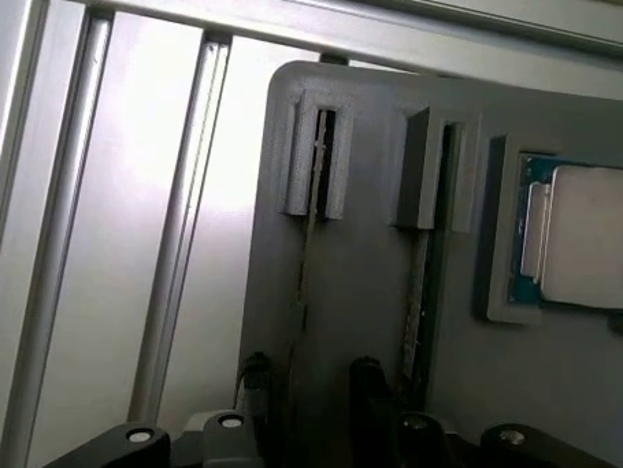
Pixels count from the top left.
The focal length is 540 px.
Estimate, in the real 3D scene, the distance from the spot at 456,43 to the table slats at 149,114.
4.2 inches.
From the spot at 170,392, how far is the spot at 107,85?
4.1 inches.
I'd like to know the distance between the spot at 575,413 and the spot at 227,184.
5.3 inches.
